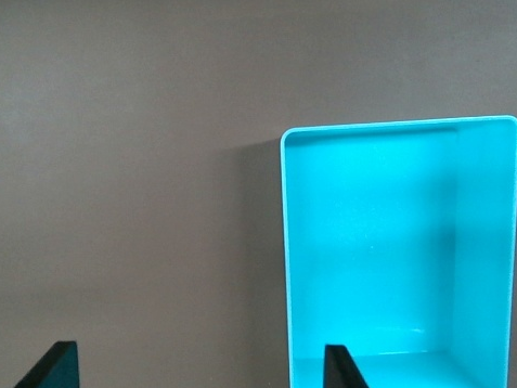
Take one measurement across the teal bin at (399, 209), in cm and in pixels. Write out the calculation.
True size ≈ 25.1 cm
Opposite edges: (286, 270), (513, 261)
Size in pixels = √((513 - 286)² + (270 - 261)²) = 227 px
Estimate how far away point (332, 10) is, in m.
0.495
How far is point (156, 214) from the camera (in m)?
0.536
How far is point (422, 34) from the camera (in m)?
0.497
